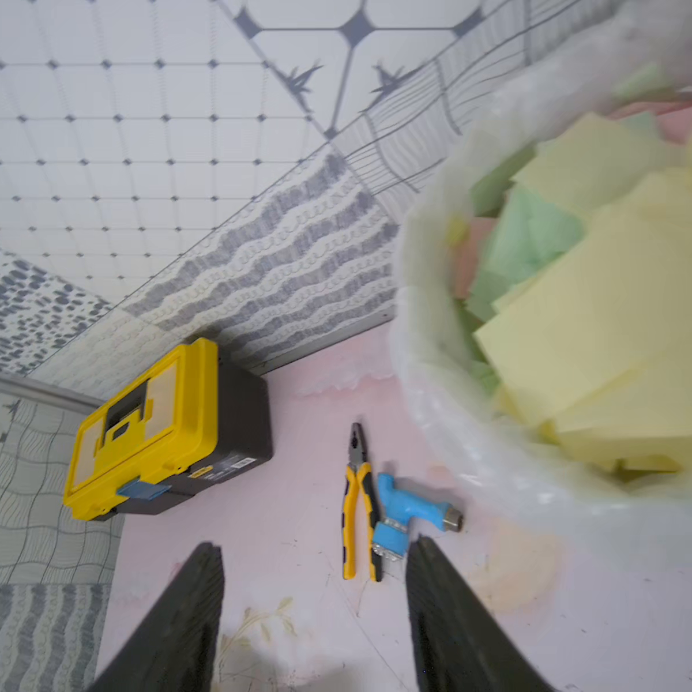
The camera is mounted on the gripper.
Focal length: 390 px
In a straight line, how far is the pale yellow sticky note at (601, 157) from the fingertips? 224mm.
